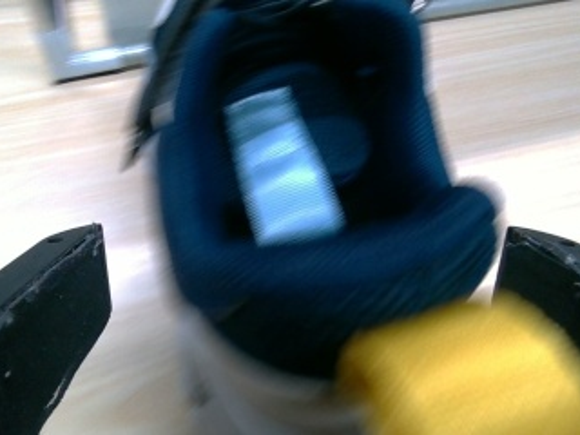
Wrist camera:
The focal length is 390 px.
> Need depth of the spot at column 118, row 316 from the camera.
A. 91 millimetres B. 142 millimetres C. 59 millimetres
B. 142 millimetres
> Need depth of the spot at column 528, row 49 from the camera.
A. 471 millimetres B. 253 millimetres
B. 253 millimetres
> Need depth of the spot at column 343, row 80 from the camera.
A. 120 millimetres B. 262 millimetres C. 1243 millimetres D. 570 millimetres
A. 120 millimetres
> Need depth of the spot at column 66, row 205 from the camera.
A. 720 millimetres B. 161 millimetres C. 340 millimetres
B. 161 millimetres
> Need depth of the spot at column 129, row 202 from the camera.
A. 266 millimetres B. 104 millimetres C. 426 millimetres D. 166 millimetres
D. 166 millimetres
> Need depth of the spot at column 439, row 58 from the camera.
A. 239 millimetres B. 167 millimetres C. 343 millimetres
A. 239 millimetres
